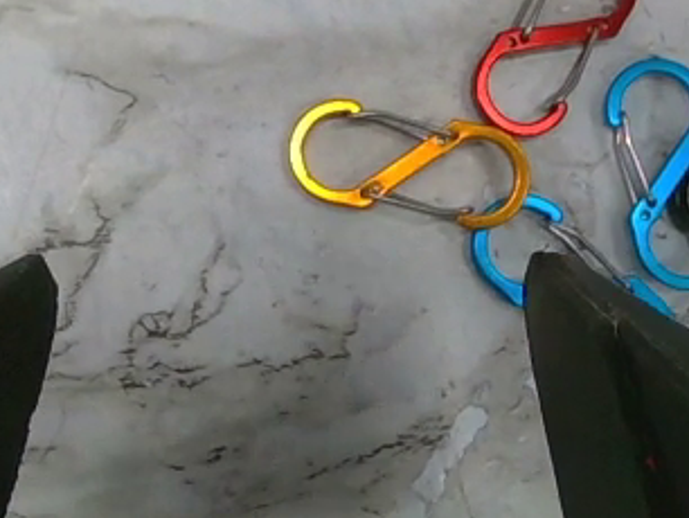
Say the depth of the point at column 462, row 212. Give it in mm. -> 186 mm.
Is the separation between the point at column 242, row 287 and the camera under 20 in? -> Yes.
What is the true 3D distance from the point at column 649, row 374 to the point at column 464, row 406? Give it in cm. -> 9.9 cm.
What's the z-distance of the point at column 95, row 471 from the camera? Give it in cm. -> 18.1 cm.
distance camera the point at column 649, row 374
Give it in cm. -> 9.6 cm.
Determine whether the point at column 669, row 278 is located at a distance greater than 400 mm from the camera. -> No.
